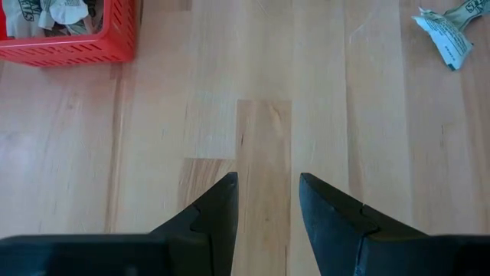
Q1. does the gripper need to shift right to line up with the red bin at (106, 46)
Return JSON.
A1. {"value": false}

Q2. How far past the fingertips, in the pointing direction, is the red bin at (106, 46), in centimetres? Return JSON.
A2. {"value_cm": 8.3}

